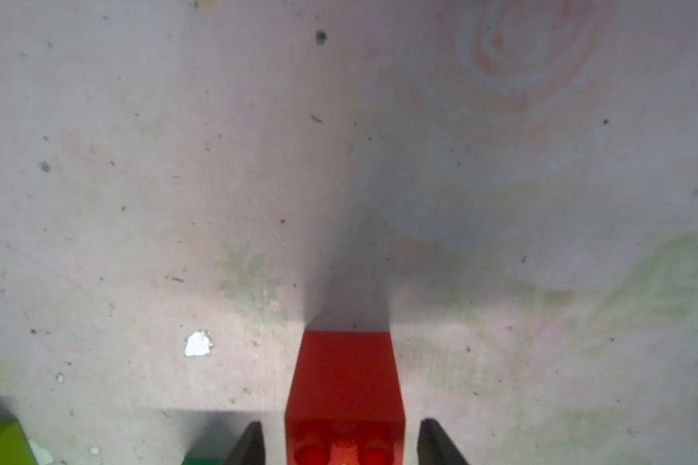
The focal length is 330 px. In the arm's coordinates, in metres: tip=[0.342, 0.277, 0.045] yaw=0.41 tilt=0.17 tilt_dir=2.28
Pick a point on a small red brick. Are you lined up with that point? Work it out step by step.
Small red brick: pixel (343, 384)
Spot straight below the gripper: (337, 432)
Gap right in the picture ≈ 0.002 m
Gap up in the picture ≈ 0.014 m
Picture right, in the arm's axes = (cos(yaw), sin(yaw)) = (cos(0.41), sin(0.41)) = (0.917, 0.399)
Picture up, in the arm's axes = (-sin(yaw), cos(yaw)) = (-0.399, 0.917)
Move = gap right × picture right + gap up × picture up = 0.002 × (0.917, 0.399) + 0.014 × (-0.399, 0.917) = (-0.004, 0.014) m
Target = tip + move = (0.342, 0.277) + (-0.004, 0.014) = (0.338, 0.291) m
Distance to move = √((-0.004)² + 0.014²) = 0.015 m
Lined up (within 0.02 m)? 0.015 < 0.02, so yes
